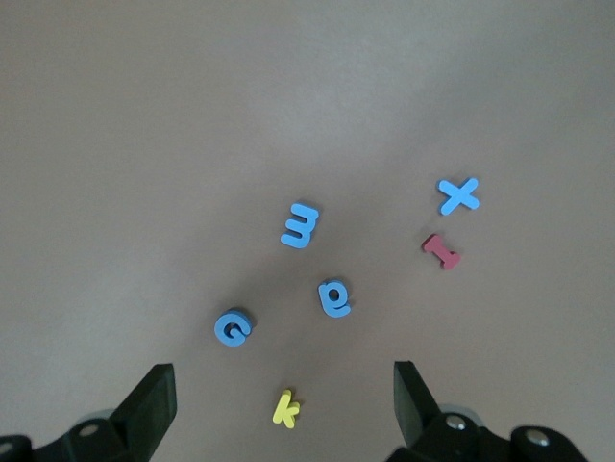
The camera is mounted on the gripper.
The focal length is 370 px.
If a line-scan sensor read this frame column by column starting from the right edge, which would it capture first, the blue letter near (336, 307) or the blue cross?
[A] the blue cross
[B] the blue letter
[A]
To move the blue cross closer to the middle of the picture, which way would it have to go, left or right?
[A] left
[B] right
[A]
